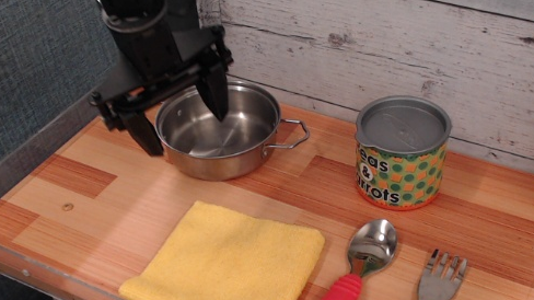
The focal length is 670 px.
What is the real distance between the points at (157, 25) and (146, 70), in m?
0.037
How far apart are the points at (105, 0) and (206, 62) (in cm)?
8.7
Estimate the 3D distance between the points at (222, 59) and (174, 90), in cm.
4.0
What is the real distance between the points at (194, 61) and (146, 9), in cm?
7.5
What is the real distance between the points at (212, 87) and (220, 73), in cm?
1.1
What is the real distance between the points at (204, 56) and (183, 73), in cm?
1.9
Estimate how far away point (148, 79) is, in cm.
43.6
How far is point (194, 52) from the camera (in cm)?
44.7
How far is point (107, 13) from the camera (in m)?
0.399
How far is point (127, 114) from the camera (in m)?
0.444
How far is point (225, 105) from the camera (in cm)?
49.0
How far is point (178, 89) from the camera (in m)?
0.465
